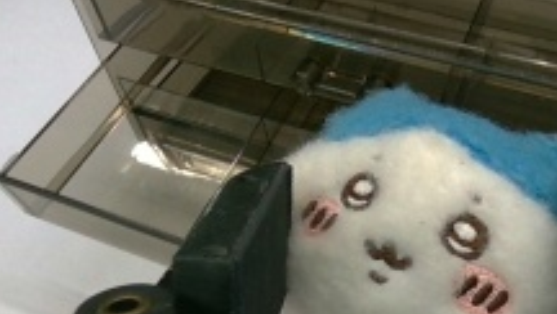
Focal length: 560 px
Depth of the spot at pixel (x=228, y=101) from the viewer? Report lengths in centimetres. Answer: about 24.4 centimetres
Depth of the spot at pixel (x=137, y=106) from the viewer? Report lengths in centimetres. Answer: about 27.0 centimetres
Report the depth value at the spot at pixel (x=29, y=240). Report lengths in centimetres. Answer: about 27.7 centimetres
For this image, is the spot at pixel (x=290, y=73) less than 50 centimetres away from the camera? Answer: yep
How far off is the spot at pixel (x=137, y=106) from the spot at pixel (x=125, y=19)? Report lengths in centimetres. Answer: about 4.8 centimetres
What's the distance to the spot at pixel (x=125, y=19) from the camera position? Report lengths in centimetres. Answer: about 23.5 centimetres
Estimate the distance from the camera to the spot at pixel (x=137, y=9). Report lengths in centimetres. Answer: about 22.6 centimetres
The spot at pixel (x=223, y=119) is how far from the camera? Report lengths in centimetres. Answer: about 24.9 centimetres
